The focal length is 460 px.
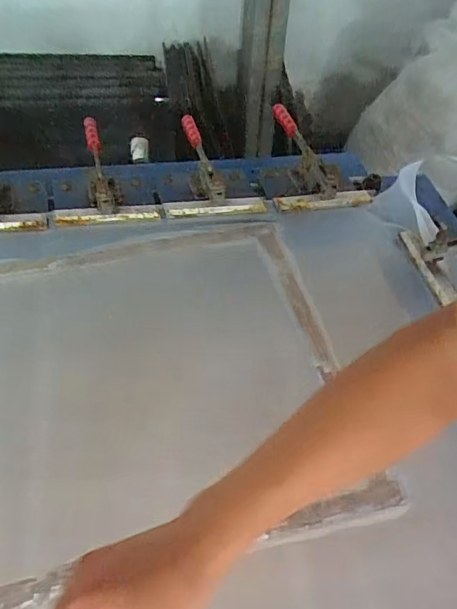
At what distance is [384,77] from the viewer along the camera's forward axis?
2.003 m

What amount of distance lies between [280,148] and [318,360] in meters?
0.500

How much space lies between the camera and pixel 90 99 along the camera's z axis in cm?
142.7

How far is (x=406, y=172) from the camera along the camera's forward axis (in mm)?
689

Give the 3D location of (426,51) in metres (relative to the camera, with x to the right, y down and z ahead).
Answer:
(0.708, -0.904, 1.644)

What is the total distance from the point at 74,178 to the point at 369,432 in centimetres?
60.5

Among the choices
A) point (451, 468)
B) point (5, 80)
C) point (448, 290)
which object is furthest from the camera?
point (5, 80)

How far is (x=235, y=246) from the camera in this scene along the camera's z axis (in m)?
0.638

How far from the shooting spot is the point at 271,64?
4.804 feet

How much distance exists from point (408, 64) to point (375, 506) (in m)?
1.698

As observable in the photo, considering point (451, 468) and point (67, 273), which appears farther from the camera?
point (67, 273)

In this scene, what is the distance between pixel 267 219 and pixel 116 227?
0.218 metres

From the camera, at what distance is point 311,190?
2.378 feet

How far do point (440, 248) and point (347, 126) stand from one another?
1.883 m

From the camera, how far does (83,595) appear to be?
10.45 inches

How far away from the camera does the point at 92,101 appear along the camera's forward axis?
4.712ft

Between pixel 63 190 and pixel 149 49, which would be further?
pixel 149 49

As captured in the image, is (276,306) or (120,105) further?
(120,105)

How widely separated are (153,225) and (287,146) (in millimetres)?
351

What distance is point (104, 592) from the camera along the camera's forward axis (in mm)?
269

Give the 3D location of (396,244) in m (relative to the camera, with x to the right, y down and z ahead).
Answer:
(0.254, -0.091, 0.695)

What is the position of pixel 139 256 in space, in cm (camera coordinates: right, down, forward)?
(-12.0, -6.6, 62.3)

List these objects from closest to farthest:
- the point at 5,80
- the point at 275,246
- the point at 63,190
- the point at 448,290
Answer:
the point at 448,290 → the point at 275,246 → the point at 63,190 → the point at 5,80
